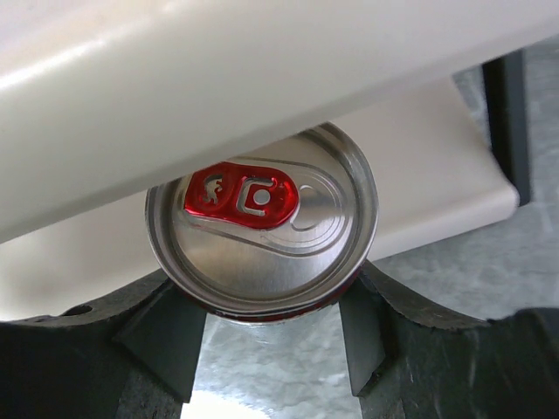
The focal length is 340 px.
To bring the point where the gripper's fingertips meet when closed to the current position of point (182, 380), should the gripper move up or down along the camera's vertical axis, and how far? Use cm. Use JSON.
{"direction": "down", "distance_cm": 3.5}

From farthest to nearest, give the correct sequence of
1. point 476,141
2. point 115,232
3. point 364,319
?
point 115,232, point 476,141, point 364,319

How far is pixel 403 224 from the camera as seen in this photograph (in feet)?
0.733

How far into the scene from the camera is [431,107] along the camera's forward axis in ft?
0.788

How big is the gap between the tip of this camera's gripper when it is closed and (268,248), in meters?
0.051

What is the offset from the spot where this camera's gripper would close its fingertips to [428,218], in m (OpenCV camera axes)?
(0.097, -0.011, 0.072)

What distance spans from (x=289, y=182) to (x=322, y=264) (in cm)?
2.5

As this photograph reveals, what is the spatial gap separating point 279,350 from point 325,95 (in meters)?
0.227

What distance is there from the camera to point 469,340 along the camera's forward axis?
43 millimetres

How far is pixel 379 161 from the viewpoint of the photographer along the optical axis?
0.239 metres

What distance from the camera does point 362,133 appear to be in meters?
0.248

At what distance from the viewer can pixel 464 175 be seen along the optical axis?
0.222 metres

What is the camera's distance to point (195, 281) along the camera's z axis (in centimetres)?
9.7

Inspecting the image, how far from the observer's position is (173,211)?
10.1 cm

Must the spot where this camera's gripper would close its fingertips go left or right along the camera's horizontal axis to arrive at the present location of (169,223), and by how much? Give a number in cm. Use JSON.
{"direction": "left", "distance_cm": 2.9}

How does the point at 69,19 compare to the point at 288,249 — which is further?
the point at 288,249

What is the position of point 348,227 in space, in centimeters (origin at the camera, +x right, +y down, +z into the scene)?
(1.8, 0.6, 9.9)

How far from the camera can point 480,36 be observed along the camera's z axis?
1.94 inches

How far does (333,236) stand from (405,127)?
0.564 ft

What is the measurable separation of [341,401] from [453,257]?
124mm

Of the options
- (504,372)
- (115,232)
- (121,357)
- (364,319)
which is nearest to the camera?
(504,372)

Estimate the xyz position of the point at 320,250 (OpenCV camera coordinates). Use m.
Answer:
(0.010, 0.012, 0.098)

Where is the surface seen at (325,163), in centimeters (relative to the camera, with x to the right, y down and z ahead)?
(1.1, -1.3, 10.1)

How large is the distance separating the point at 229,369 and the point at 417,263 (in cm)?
15.6

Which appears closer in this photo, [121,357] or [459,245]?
[121,357]

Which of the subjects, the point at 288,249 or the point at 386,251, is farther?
the point at 386,251

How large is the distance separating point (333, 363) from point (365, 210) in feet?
0.566
